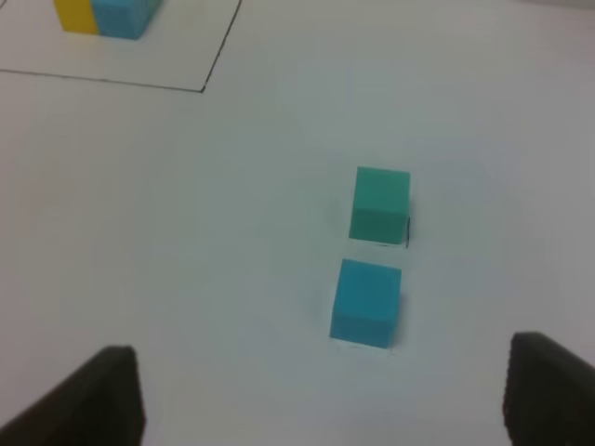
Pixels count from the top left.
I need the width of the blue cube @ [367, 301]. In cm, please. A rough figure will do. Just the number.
4
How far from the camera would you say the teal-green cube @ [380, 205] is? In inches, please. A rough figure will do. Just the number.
16
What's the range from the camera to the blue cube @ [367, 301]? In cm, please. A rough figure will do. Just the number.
36
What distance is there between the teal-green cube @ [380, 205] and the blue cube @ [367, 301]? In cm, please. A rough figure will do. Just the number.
8
